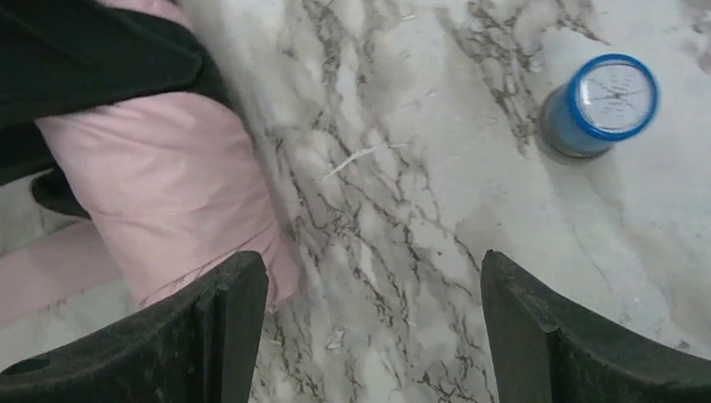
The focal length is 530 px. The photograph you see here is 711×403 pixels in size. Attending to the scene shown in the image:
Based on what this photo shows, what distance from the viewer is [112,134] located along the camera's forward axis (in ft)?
0.636

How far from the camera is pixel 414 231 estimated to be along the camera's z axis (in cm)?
23.3

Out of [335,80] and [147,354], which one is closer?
[147,354]

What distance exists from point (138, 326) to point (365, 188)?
0.151m

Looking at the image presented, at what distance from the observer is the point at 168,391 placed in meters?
0.087

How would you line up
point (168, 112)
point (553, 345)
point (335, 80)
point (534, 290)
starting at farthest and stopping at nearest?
point (335, 80) → point (168, 112) → point (534, 290) → point (553, 345)

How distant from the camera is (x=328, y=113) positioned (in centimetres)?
24.2

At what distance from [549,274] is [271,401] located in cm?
13.6

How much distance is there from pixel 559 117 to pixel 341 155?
9.7cm

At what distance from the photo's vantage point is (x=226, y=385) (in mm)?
115

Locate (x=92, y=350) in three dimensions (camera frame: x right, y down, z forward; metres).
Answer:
(-0.039, 0.022, 0.082)

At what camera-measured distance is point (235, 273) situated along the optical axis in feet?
0.411

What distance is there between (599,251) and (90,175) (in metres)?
0.201

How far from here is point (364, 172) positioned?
0.238 metres

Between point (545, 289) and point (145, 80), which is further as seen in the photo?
point (145, 80)

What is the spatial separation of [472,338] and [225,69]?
0.543ft

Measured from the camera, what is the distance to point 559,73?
222 mm

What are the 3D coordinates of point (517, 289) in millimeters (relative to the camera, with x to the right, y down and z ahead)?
(33, 18, 107)

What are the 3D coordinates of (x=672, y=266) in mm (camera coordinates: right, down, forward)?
(131, 27, 212)

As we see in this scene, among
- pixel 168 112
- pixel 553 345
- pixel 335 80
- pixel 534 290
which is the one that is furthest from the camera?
pixel 335 80

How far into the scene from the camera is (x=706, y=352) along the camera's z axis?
0.209 m

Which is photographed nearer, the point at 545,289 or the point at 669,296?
the point at 545,289

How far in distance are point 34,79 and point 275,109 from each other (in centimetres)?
9.6
